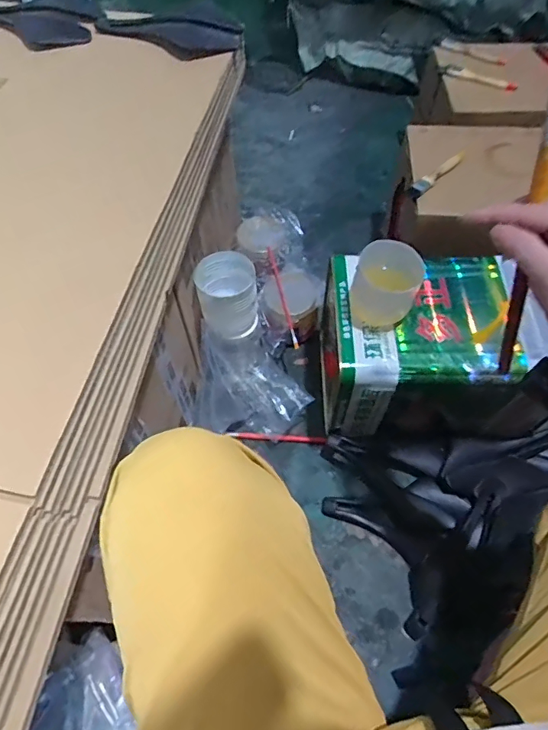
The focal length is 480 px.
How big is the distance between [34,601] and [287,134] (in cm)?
122.7

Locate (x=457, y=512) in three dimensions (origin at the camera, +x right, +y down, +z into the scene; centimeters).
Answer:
(29.9, 24.0, 77.6)

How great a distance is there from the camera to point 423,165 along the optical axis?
790 mm

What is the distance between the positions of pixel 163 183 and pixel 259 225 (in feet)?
1.290

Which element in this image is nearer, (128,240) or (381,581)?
(128,240)

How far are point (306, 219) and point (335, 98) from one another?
1.359ft

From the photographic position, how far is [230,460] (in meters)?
0.363

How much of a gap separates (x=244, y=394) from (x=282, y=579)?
0.500 m

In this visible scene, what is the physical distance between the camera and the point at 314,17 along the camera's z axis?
1.268m

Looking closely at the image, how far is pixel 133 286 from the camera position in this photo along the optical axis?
0.521 m

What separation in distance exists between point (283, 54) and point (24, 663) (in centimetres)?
154.3

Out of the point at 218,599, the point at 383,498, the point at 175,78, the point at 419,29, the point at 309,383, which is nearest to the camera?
the point at 218,599

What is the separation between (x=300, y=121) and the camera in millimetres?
1292

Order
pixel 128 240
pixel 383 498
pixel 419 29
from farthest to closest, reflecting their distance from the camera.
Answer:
1. pixel 419 29
2. pixel 383 498
3. pixel 128 240

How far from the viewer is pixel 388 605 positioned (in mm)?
722

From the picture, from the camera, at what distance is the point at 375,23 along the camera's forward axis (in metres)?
1.174

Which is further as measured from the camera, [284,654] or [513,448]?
[513,448]

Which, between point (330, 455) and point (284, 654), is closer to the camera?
point (284, 654)

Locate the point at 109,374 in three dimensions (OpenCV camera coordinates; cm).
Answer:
(-16.9, 0.9, 49.1)

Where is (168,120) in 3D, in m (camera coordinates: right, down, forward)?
(-0.142, -0.328, 0.641)

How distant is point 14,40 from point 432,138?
68.1cm

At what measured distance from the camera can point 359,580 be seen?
740 millimetres

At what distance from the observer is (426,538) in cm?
76.1
